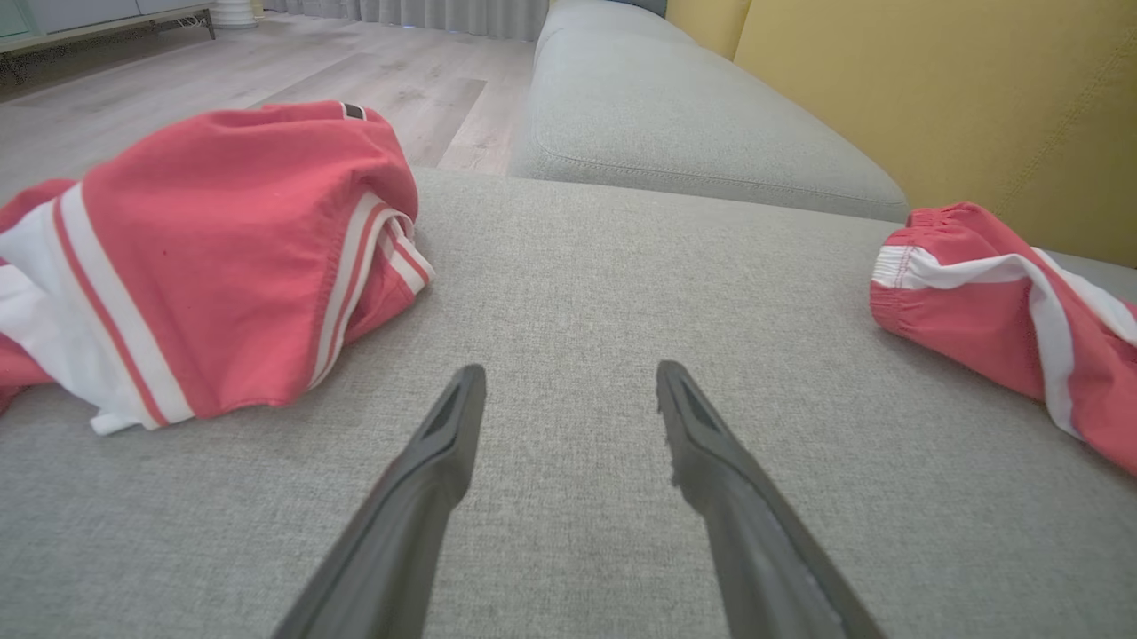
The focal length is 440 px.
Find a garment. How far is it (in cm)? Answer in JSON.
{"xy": [210, 263], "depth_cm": 14.3}
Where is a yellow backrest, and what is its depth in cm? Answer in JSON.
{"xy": [977, 90], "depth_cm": 54.5}
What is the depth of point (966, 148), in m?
0.556
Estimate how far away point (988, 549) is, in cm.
15.5
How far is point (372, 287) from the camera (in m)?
0.191
